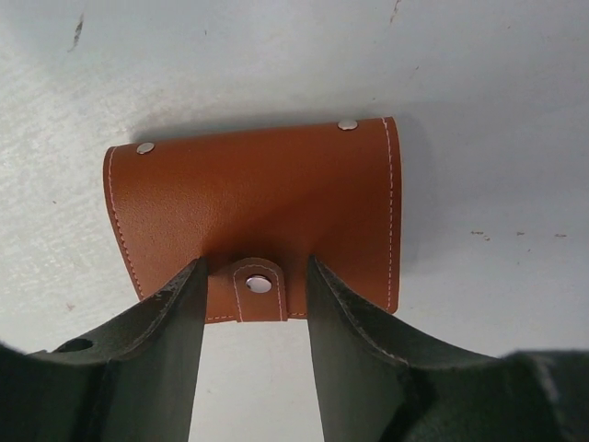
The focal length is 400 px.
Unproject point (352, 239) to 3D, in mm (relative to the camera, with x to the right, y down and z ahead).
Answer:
(20, 7, 142)

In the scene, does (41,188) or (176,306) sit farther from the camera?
(41,188)

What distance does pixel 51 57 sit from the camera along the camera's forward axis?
14.2cm

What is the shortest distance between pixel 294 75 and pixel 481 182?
3.25 inches

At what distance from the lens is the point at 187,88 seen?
146 mm

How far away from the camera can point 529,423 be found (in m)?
0.034

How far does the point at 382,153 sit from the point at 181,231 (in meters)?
0.074

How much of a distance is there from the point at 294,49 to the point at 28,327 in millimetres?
199

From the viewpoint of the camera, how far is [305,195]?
13.6cm

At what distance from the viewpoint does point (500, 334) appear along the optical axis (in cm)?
19.1

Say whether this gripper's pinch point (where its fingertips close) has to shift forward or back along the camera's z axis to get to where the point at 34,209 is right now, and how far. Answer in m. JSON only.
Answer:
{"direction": "forward", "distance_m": 0.023}

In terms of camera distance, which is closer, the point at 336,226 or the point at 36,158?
the point at 336,226

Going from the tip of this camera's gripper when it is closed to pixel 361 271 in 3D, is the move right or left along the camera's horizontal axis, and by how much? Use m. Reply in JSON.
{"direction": "right", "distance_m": 0.039}

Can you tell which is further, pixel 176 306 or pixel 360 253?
pixel 360 253

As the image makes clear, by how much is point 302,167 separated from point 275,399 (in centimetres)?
14.5

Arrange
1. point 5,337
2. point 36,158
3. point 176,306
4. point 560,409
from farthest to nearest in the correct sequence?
1. point 5,337
2. point 36,158
3. point 176,306
4. point 560,409

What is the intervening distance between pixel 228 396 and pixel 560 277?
0.565ft

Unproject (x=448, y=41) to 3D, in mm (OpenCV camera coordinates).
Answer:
(51, -60, 137)

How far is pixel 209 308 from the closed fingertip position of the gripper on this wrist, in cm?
2.9

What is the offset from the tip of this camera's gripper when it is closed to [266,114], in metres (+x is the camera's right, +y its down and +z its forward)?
(0.004, -0.057, 0.001)

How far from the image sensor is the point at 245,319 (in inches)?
6.34

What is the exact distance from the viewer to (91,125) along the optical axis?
15.4 centimetres

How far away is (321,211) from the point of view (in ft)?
0.452

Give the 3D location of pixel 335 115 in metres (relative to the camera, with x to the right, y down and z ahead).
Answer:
(0.015, -0.039, 0.149)

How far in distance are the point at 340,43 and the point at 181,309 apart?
0.336ft

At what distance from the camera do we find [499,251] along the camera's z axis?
0.563ft

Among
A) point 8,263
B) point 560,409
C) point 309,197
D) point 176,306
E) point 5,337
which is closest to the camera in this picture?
point 560,409
